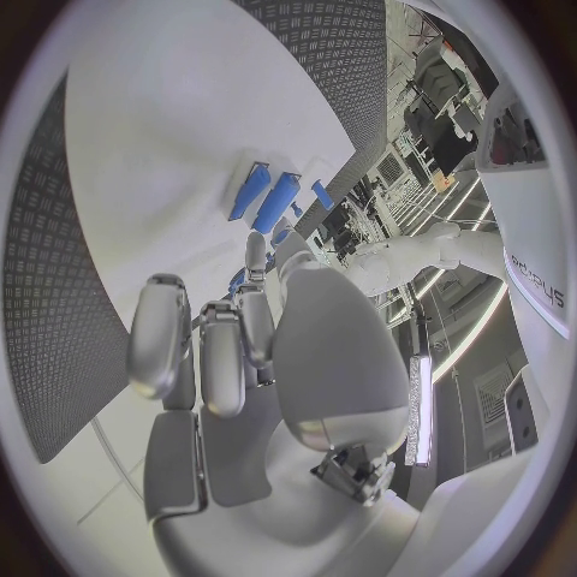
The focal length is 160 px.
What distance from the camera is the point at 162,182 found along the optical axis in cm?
7.2

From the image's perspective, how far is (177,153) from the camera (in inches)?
2.63

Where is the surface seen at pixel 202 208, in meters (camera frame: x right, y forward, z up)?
(-0.067, 0.119, 0.053)

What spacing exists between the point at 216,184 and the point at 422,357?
0.835m

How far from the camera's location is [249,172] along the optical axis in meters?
0.117

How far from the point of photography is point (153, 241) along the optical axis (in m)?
0.098

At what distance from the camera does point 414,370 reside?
21.14 inches

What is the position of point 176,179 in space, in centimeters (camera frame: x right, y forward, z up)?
(-6.7, 7.9, 5.4)

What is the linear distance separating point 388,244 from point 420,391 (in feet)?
1.795

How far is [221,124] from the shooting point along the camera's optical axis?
7.3cm

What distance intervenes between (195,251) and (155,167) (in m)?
0.102

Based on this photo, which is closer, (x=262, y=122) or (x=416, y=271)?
(x=262, y=122)

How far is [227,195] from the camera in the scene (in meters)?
0.128

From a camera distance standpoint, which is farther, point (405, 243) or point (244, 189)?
point (405, 243)

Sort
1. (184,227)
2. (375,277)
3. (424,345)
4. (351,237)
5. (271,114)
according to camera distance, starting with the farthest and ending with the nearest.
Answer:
(351,237), (424,345), (375,277), (184,227), (271,114)

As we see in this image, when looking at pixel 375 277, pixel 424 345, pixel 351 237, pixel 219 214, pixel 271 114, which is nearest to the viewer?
pixel 271 114

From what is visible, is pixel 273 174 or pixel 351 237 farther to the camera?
pixel 351 237

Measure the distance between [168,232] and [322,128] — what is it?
0.175m

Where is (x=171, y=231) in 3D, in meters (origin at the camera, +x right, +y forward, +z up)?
(-0.089, 0.108, 0.036)

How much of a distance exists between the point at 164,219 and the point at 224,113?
2.77 inches

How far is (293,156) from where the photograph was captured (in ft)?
0.504

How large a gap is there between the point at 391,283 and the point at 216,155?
0.423m

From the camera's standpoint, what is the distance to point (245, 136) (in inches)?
3.67
